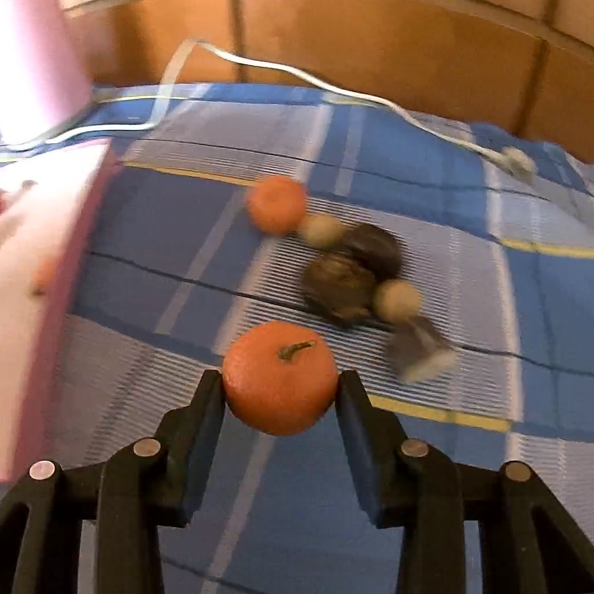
Question: What's the tangerine at [279, 370]'s width?
Answer: 3.5cm.

Question: Could you estimate how far the pink tray at [7, 333] is from the camera?
Answer: 19.1cm.

Question: Report the depth value at the tangerine at [279, 370].
Answer: 10.3cm.

